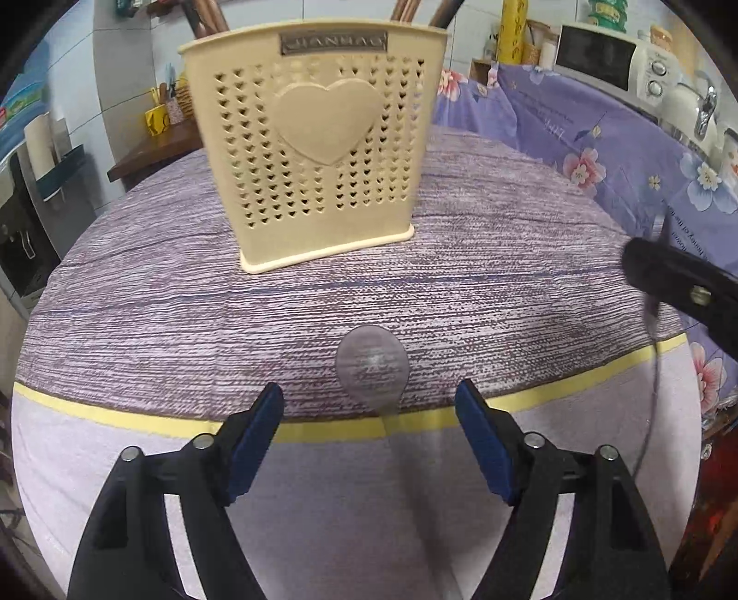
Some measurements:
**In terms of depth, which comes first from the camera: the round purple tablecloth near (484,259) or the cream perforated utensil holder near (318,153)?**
The cream perforated utensil holder.

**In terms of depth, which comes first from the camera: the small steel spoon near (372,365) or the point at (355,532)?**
The point at (355,532).

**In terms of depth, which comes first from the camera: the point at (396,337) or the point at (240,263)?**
The point at (396,337).

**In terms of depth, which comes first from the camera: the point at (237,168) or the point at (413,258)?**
The point at (237,168).

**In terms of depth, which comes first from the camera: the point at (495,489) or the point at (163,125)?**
The point at (495,489).

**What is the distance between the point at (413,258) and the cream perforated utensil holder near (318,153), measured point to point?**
9.9 centimetres.

